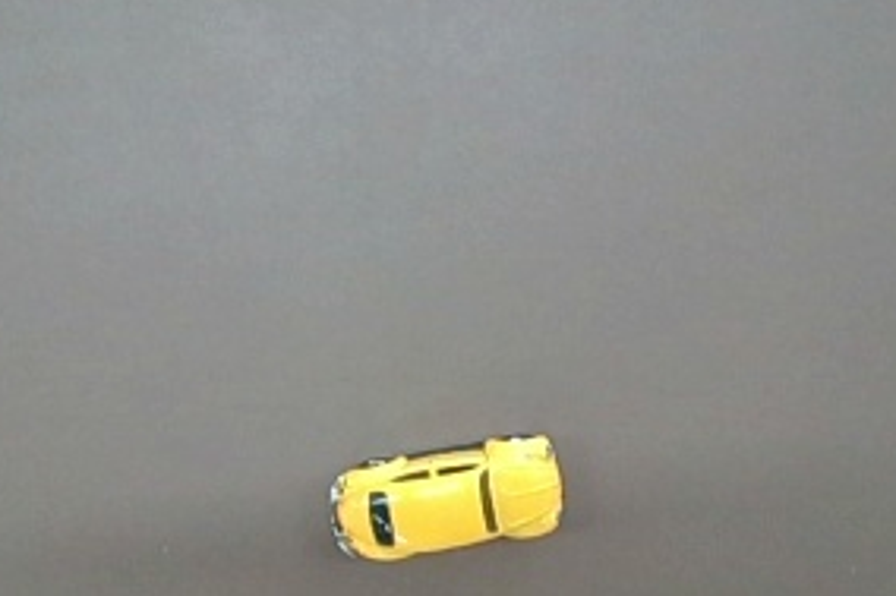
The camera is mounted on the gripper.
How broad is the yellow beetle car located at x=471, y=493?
around 1.8 inches
